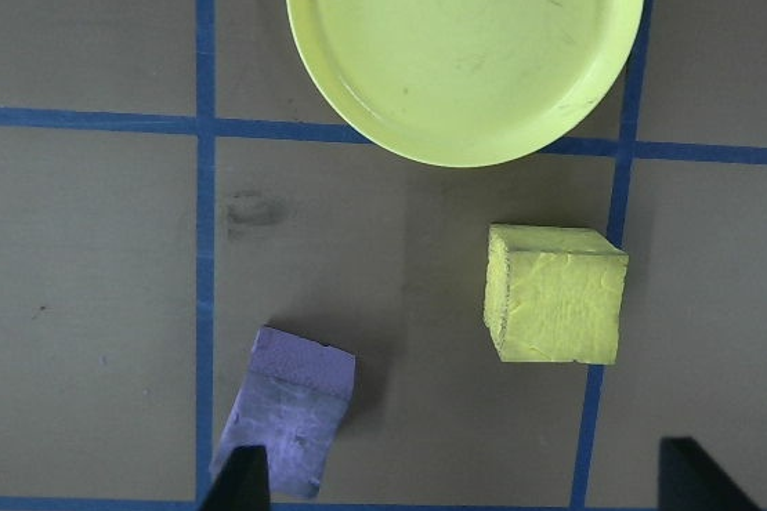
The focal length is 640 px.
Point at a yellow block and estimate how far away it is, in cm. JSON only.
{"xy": [556, 294], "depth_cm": 32.4}
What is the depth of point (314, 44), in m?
0.338
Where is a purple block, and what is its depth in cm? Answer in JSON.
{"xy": [288, 412], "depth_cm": 32.8}
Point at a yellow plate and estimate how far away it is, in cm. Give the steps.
Location: (466, 17)
Opposite edges: (290, 27), (637, 27)
Size in the image = 637 - 290 = 347 px
Physical size ≈ 18.1 cm
Distance = focal length × physical size / size in the image = 640 × 18.1 / 347 = 33.4 cm
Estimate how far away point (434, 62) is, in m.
0.351
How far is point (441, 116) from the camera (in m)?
0.355
